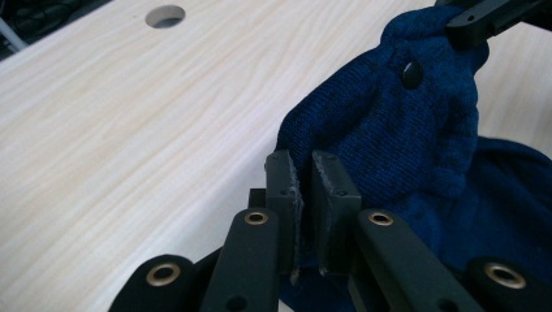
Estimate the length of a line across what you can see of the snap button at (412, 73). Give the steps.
Physical span ≈ 1.0 cm
Edges: (412, 63), (412, 89)
Apparent span = 89 − 63 = 26 px
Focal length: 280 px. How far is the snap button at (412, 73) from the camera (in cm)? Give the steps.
Depth = focal length × physical span / apparent span = 280 × 1.0 / 26 = 10.8 cm
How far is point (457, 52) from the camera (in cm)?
14.5
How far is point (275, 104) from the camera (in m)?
0.277
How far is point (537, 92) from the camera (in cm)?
28.3
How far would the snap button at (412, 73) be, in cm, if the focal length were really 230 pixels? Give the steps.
Depth = focal length × physical span / apparent span = 230 × 1.0 / 26 = 8.8 cm
